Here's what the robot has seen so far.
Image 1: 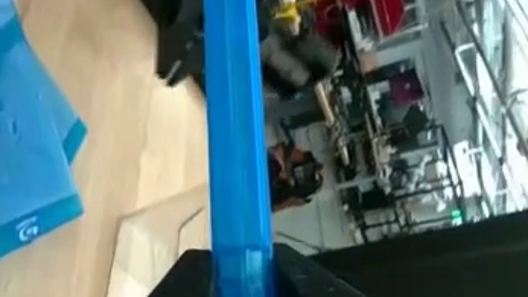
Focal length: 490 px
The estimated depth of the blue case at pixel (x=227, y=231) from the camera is 9 cm.
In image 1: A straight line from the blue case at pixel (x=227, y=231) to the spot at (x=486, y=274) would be 310 cm long.
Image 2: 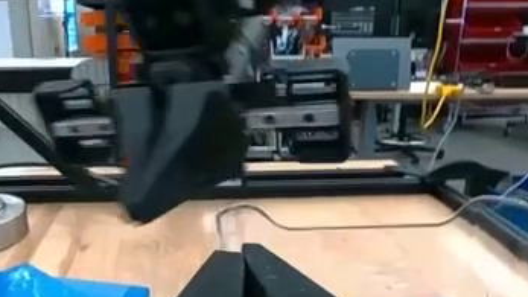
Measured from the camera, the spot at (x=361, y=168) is 84 cm away.
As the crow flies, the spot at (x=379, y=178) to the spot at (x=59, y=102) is 59 cm.
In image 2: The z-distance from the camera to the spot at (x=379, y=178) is 79 cm.
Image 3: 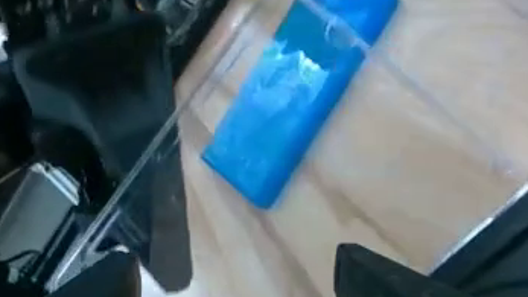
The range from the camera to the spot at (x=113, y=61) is 19 cm.
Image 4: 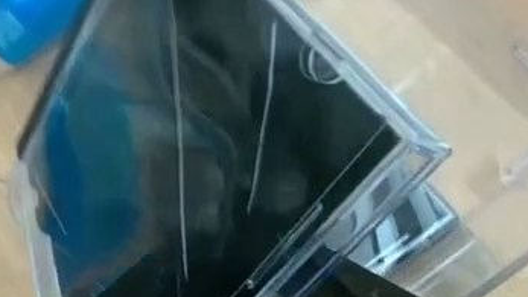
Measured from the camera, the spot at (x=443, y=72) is 23 cm away.
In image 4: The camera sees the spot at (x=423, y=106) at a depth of 23 cm.
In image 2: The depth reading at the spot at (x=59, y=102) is 29 cm.
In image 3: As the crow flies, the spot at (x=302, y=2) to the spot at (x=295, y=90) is 12 cm.
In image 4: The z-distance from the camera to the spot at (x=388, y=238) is 21 cm.
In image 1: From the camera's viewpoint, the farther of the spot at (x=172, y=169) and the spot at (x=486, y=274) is the spot at (x=486, y=274).
